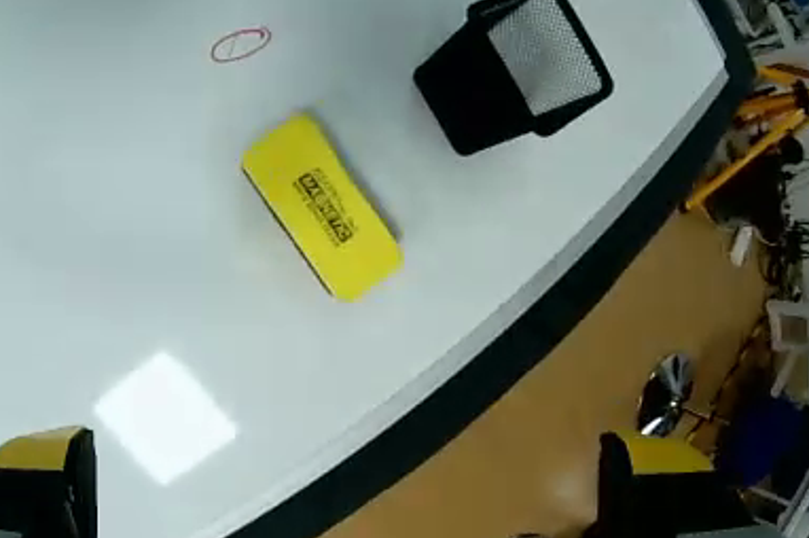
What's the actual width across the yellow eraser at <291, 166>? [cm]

About 4.8 centimeters.

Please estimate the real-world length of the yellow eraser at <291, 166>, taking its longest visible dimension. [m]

About 0.109 meters.

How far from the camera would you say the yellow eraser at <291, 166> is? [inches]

About 10.1 inches.

